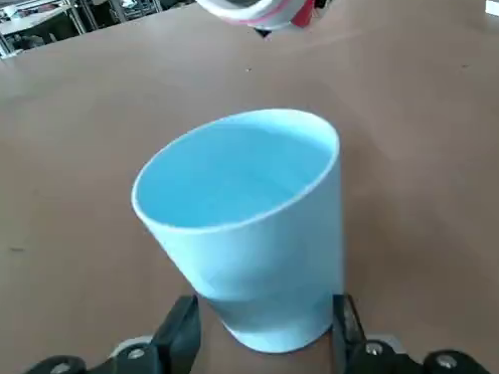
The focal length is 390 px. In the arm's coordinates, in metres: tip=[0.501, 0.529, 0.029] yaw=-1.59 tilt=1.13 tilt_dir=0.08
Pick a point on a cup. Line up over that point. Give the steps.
Cup: pixel (239, 199)
Going straight down, the gripper lands at: (281, 342)
Gap right in the image ≈ -0.009 m
Gap up in the image ≈ 0.043 m
Image right, in the arm's axes = (cos(yaw), sin(yaw)) = (cos(-1.59), sin(-1.59)) = (-0.019, -1.000)
Image up, in the arm's axes = (-sin(yaw), cos(yaw)) = (1.000, -0.019)
Move = gap right * image right + gap up * image up = -0.009 * (-0.019, -1.000) + 0.043 * (1.000, -0.019) = (0.043, 0.008) m
Target = tip + move = (0.501, 0.529) + (0.043, 0.008) = (0.544, 0.537) m
Length of the move = sqrt(0.043^2 + 0.008^2) = 0.044 m
Lined up to begin with (within 0.02 m)? 0.044 >= 0.02, so no
